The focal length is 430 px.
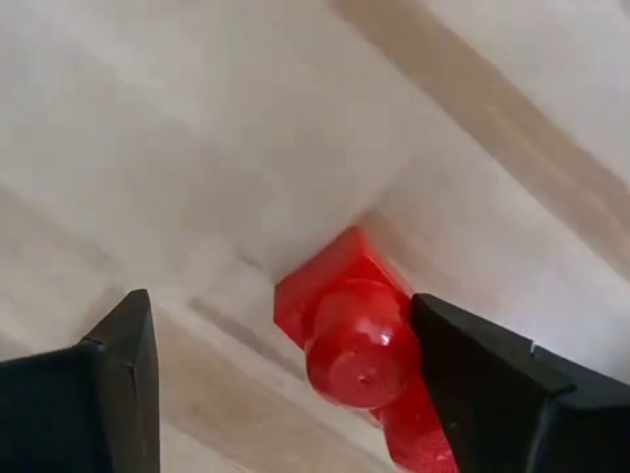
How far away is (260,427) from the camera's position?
147 millimetres

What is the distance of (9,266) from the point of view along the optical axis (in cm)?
11.9

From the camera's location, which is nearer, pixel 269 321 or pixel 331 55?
pixel 331 55

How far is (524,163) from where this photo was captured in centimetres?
11.8

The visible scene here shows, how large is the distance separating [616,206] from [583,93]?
3.5 cm

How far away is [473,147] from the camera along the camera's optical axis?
11.6 centimetres

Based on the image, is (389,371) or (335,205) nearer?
(389,371)

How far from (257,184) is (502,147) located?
66 mm

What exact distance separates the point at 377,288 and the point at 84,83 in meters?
0.089

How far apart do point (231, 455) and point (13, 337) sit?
3.29 inches

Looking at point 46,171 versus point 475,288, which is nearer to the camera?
point 46,171

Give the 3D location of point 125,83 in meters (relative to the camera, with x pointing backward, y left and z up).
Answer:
(-0.104, 0.048, 0.038)

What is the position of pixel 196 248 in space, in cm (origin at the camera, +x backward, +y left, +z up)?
(-12.1, 3.4, -0.4)

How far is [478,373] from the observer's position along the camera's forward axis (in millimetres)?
75

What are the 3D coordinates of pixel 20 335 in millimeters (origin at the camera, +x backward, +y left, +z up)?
(-128, 93, -31)

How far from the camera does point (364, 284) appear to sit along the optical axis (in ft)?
0.336

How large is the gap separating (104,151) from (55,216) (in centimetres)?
2.4

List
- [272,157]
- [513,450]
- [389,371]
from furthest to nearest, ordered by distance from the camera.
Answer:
1. [272,157]
2. [389,371]
3. [513,450]

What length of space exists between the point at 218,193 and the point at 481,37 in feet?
0.254

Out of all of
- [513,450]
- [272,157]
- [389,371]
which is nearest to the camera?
[513,450]

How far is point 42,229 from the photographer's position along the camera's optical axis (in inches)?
4.56

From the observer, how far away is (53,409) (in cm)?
4.6

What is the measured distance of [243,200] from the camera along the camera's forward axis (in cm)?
11.7
